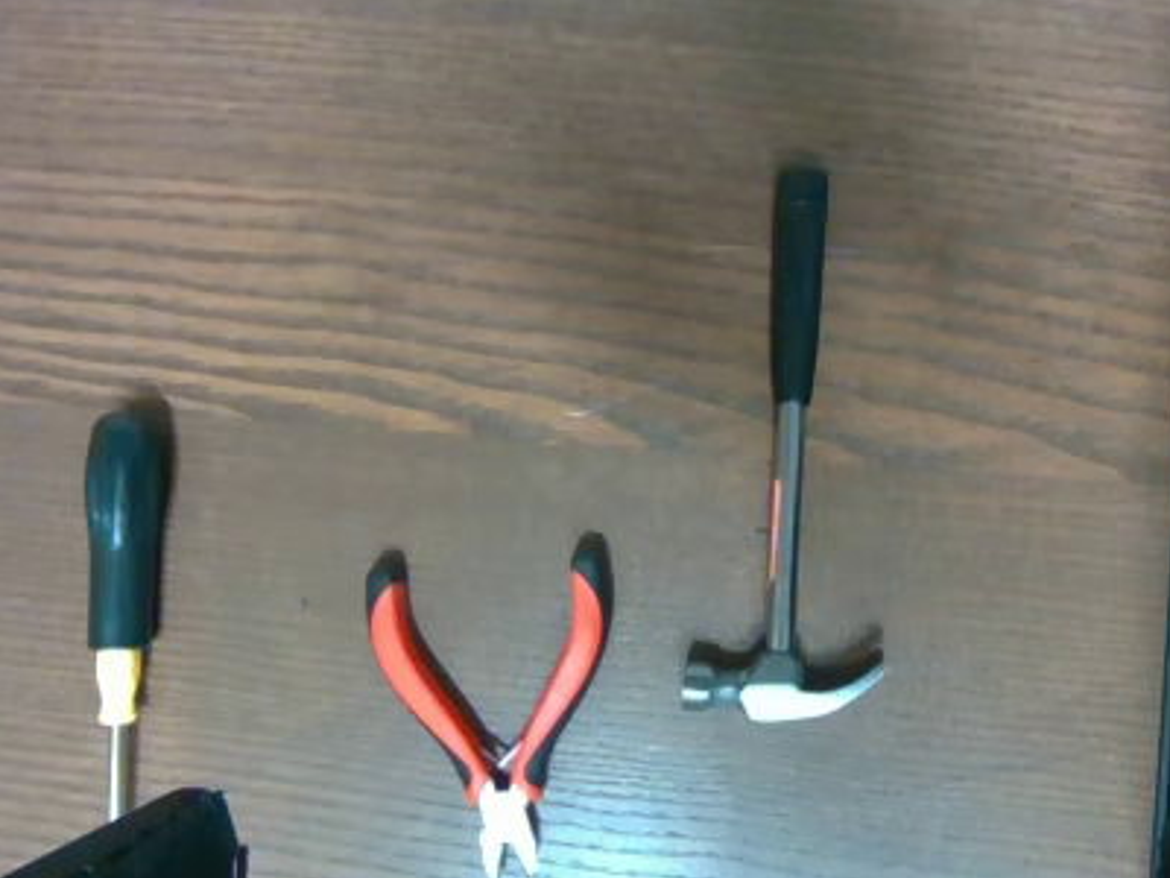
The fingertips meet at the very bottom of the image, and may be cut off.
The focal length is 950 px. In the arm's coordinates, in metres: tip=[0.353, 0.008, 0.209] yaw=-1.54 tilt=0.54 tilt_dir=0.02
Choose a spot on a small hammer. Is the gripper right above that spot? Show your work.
Small hammer: pixel (785, 689)
Where the gripper would land: (694, 676)
Error right in the image: about 0.029 m
Error up in the image: about -0.004 m
Image right, in the arm's axes = (cos(yaw), sin(yaw)) = (cos(-1.54), sin(-1.54)) = (0.031, -1.000)
Image up, in the arm's axes = (-sin(yaw), cos(yaw)) = (1.000, 0.031)
Move = error right * image right + error up * image up = 0.029 * (0.031, -1.000) + (-0.004) * (1.000, 0.031) = (-0.003, -0.029) m
New position = tip + move = (0.353, 0.008) + (-0.003, -0.029) = (0.350, -0.021) m
Length of the move = sqrt((-0.003)^2 + (-0.029)^2) = 0.029 m
Lined up (within 0.02 m)? 0.029 >= 0.02, so no
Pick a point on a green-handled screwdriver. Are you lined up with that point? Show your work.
Green-handled screwdriver: pixel (127, 458)
Where the gripper would land: (694, 676)
Error right in the image: about -0.182 m
Error up in the image: about 0.067 m
Image right, in the arm's axes = (cos(yaw), sin(yaw)) = (cos(-1.54), sin(-1.54)) = (0.031, -1.000)
Image up, in the arm's axes = (-sin(yaw), cos(yaw)) = (1.000, 0.031)
Move = error right * image right + error up * image up = -0.182 * (0.031, -1.000) + 0.067 * (1.000, 0.031) = (0.061, 0.184) m
New position = tip + move = (0.353, 0.008) + (0.061, 0.184) = (0.414, 0.192) m
Length of the move = sqrt(0.061^2 + 0.184^2) = 0.194 m
Lined up (within 0.02 m)? 0.194 >= 0.02, so no
